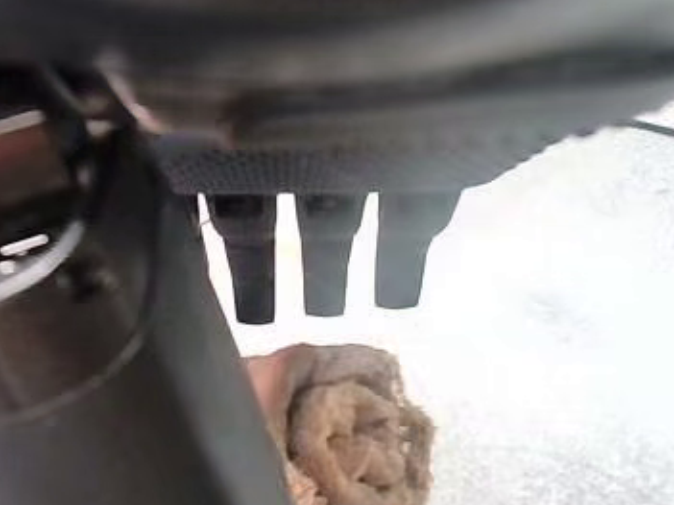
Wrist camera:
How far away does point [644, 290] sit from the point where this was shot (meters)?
approximately 0.627 m
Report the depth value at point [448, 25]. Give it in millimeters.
approximately 56 mm
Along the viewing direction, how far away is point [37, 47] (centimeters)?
approximately 5.4 cm
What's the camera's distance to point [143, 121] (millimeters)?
approximately 64 mm
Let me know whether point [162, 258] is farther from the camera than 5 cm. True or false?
true
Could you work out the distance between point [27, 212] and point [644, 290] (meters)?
approximately 0.663 m
